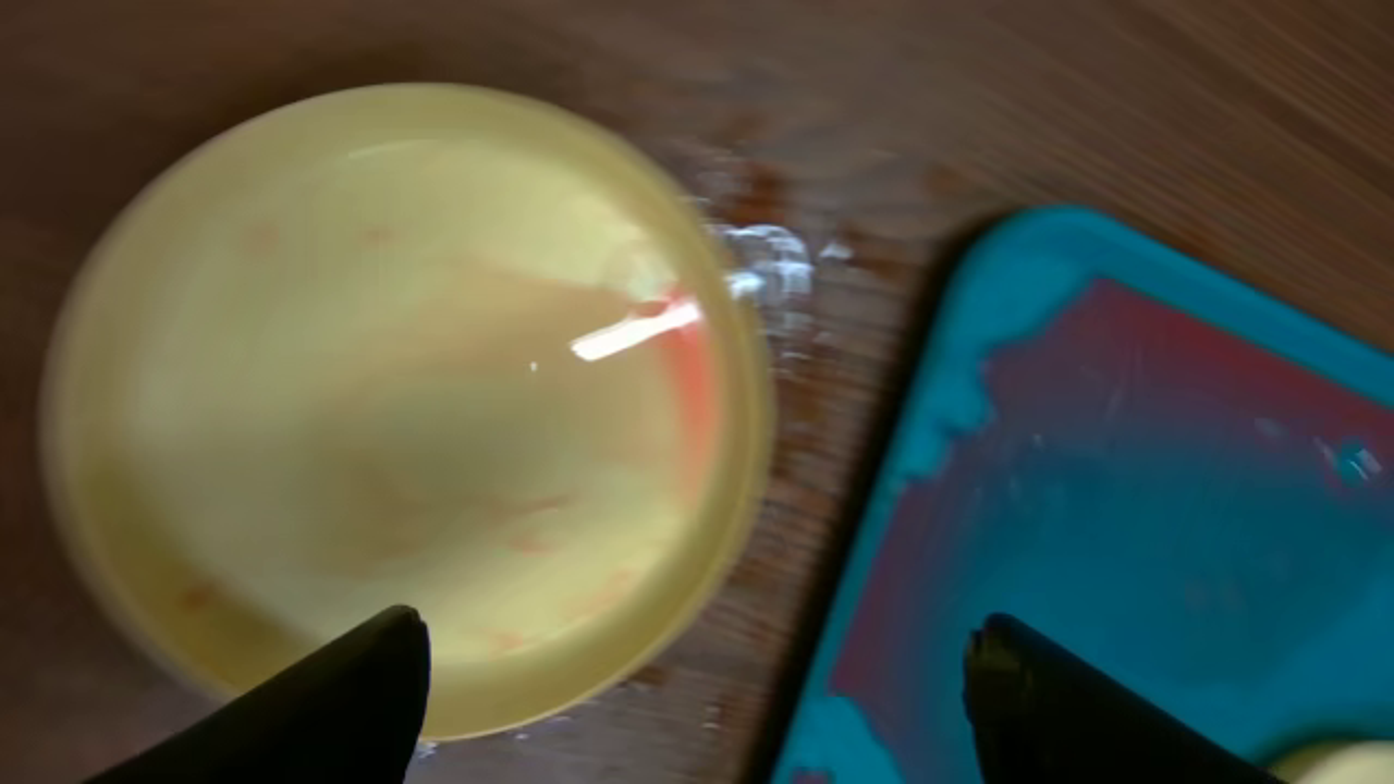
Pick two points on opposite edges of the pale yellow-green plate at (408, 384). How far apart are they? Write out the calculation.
Actual size ~ 19.2 cm
Edges: (60, 330), (761, 477)
Apparent size = sqrt((761 - 60)**2 + (477 - 330)**2) = 716 px
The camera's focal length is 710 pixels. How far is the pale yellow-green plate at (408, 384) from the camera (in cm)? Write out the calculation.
Depth = focal length * actual size / apparent size = 710 * 19.2 / 716 = 19.0 cm
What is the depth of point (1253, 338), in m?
0.302
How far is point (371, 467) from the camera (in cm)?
21.3
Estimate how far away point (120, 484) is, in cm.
18.3
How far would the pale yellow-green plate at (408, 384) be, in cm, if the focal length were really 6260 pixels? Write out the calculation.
Depth = focal length * actual size / apparent size = 6260 * 19.2 / 716 = 167.9 cm
